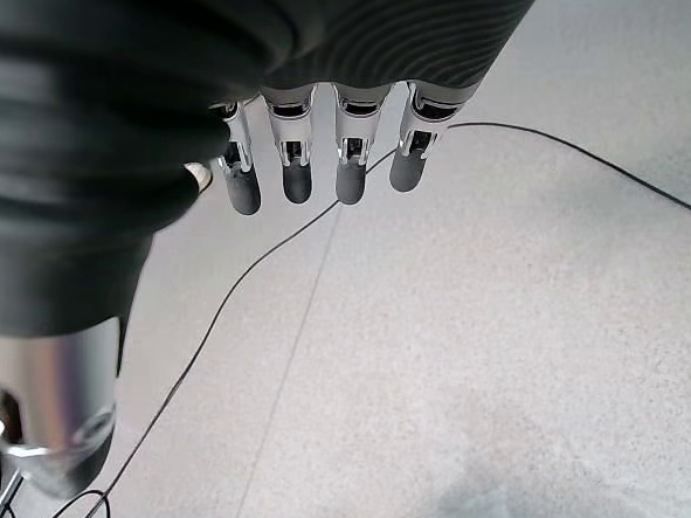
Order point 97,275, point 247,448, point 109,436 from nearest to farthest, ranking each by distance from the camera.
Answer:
point 97,275 < point 109,436 < point 247,448

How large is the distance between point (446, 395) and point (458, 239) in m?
0.292

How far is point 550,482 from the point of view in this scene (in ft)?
1.424

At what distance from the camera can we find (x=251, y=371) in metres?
0.690

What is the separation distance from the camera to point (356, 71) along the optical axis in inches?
3.45

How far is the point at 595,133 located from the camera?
71.4 centimetres

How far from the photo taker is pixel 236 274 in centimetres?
89.4

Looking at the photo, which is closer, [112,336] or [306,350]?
[112,336]

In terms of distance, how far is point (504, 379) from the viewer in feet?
1.714

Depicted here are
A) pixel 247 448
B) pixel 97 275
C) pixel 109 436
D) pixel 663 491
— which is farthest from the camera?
pixel 247 448

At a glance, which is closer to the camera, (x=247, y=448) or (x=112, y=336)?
(x=112, y=336)

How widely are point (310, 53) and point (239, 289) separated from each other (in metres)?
0.825

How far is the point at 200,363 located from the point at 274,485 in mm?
319

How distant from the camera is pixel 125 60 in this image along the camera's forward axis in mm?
42

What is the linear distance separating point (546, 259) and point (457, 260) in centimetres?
13.3

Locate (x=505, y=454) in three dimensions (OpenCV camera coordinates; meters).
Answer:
(0.199, 0.245, 0.467)

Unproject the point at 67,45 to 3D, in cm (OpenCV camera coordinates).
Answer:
(-2.8, -2.2, 3.7)

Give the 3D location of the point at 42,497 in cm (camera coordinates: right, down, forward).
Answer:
(-61.5, 48.5, 68.4)

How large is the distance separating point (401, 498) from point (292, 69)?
53.4 cm

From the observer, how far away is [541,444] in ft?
1.510

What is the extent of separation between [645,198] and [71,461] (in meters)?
0.753

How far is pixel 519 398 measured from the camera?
50.2 centimetres

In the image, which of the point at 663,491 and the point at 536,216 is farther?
the point at 536,216
